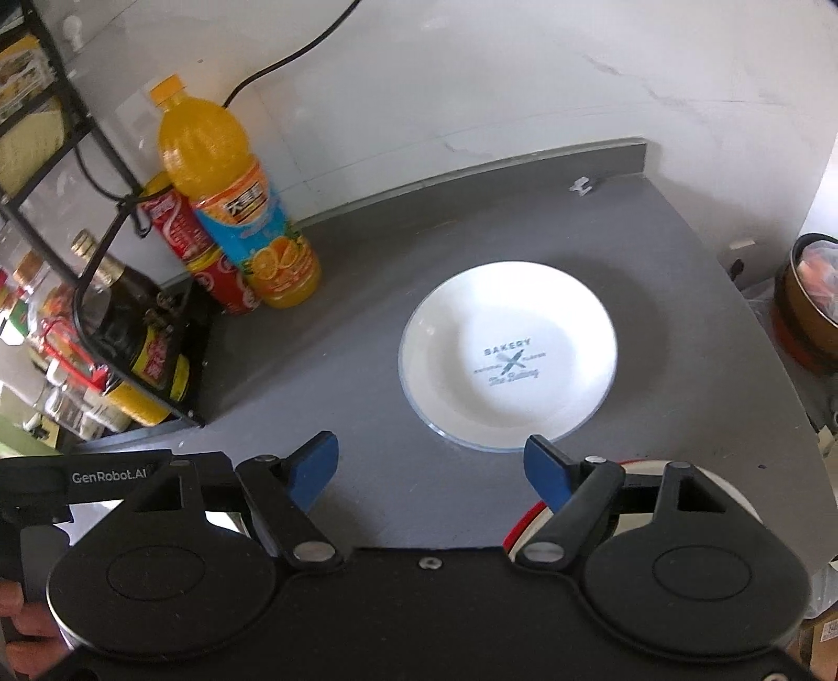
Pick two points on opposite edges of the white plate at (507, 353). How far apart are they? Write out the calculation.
True size ≈ 17.4 cm
Edge pixels: (403, 388), (610, 324)
Apparent size = √((610 − 403)² + (388 − 324)²) = 217 px
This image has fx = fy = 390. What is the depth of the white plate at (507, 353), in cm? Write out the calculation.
Distance from the camera = focal length × true size ÷ apparent size = 390 × 17.4 ÷ 217 = 31.3 cm
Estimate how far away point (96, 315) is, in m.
0.266
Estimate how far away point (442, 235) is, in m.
0.433
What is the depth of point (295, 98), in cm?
31.0
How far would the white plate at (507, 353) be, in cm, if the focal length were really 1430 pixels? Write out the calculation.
Distance from the camera = focal length × true size ÷ apparent size = 1430 × 17.4 ÷ 217 = 114.7 cm
